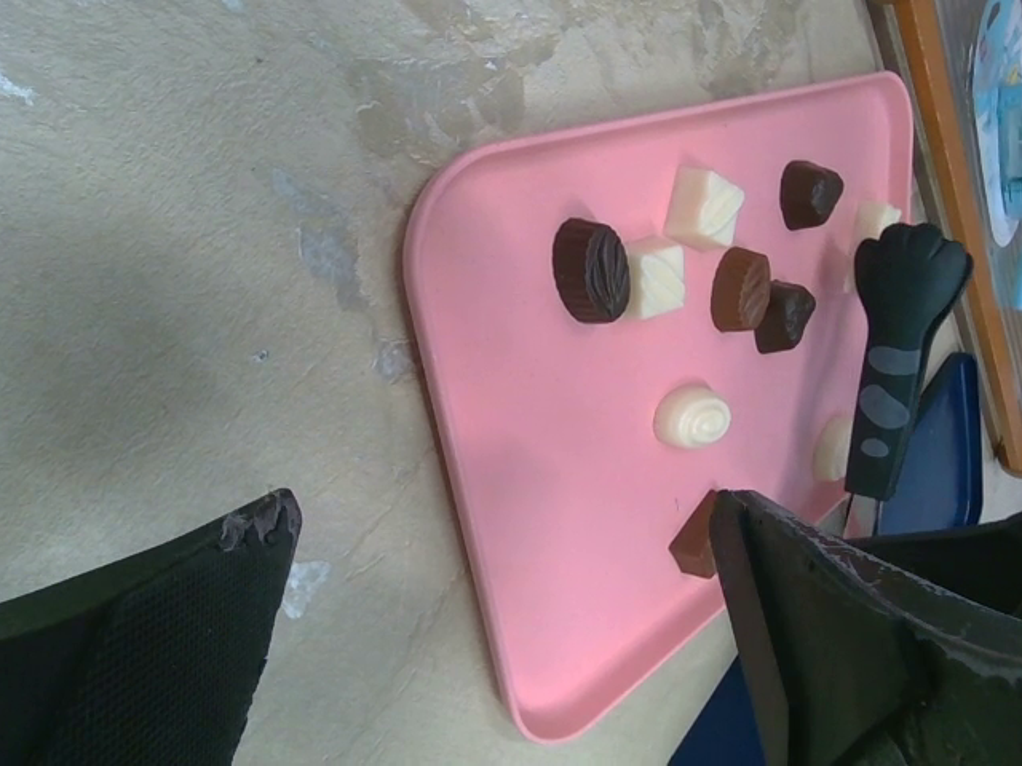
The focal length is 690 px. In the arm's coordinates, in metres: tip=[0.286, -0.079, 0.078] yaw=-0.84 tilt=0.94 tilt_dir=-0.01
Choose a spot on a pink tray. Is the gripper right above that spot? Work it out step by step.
Pink tray: pixel (580, 493)
Where the gripper would land: (367, 442)
Gap right in the image ~ 0.085 m
Gap up in the image ~ -0.034 m
Image right, in the arm's axes = (cos(yaw), sin(yaw)) = (cos(-0.84), sin(-0.84)) = (0.667, -0.745)
Image up, in the arm's axes = (-sin(yaw), cos(yaw)) = (0.745, 0.667)
Move = gap right * image right + gap up * image up = 0.085 * (0.667, -0.745) + (-0.034) * (0.745, 0.667) = (0.031, -0.086) m
New position = tip + move = (0.286, -0.079) + (0.031, -0.086) = (0.317, -0.165) m
Length of the move = sqrt(0.031**2 + (-0.086)**2) = 0.091 m
Lined up (within 0.02 m)? 0.091 >= 0.02, so no
